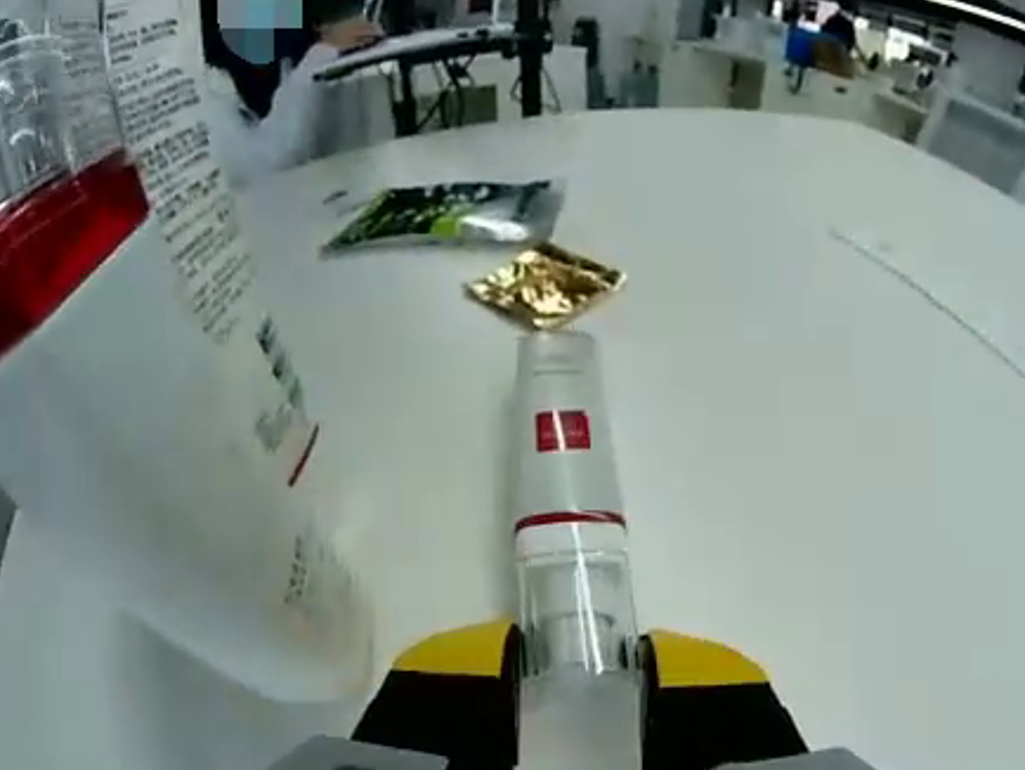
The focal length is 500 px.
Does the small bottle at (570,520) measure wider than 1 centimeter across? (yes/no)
Yes
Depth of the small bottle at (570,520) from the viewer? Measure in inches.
4.7 inches
